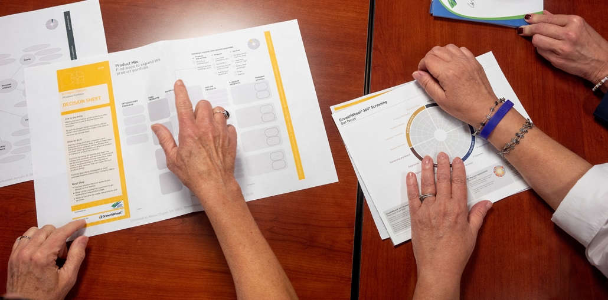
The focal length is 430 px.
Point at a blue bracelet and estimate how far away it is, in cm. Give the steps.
Position in the image: (495, 119)
Endpoints: (481, 137), (510, 101)
Size in the image = sqrt((510 - 481)^2 + (137 - 101)^2) = 46 px
Actual size ≈ 6.1 cm
Depth = focal length * actual size / size in the image = 430 * 6.1 / 46 = 57.0 cm
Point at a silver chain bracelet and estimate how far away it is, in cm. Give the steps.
Position in the image: (488, 116)
Endpoints: (473, 136), (502, 98)
Size in the image = sqrt((502 - 473)^2 + (136 - 98)^2) = 48 px
Actual size ≈ 6.3 cm
Depth = focal length * actual size / size in the image = 430 * 6.3 / 48 = 56.4 cm
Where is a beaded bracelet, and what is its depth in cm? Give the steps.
Position in the image: (516, 138)
Endpoints: (500, 155), (531, 121)
Size in the image = sqrt((531 - 500)^2 + (155 - 121)^2) = 46 px
Actual size ≈ 6.1 cm
Depth = focal length * actual size / size in the image = 430 * 6.1 / 46 = 57.0 cm
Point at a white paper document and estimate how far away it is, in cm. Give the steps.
Position in the image: (140, 95)
Endpoints: (33, 154), (315, 95)
Size in the image = sqrt((315 - 33)^2 + (154 - 95)^2) = 288 px
Actual size ≈ 40.4 cm
Depth = focal length * actual size / size in the image = 430 * 40.4 / 288 = 60.3 cm
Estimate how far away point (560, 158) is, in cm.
55.4
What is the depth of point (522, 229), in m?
0.583
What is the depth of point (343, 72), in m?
0.624
